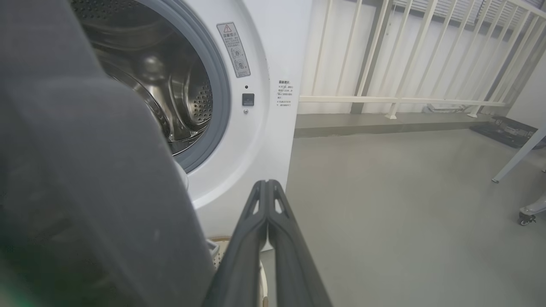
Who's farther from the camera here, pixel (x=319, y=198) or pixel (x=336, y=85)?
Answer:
Pixel (x=336, y=85) sits farther back.
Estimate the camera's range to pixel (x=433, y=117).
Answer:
Approximately 162 cm.
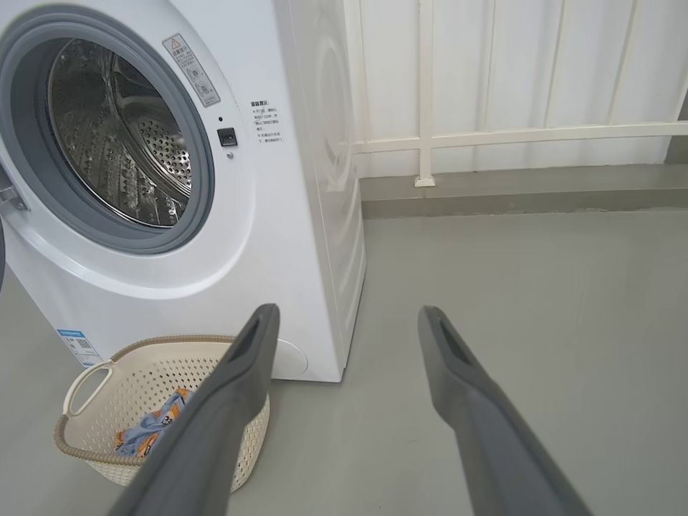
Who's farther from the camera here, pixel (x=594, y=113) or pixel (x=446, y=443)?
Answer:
Pixel (x=594, y=113) sits farther back.
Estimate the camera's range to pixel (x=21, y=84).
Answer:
Approximately 44 cm.
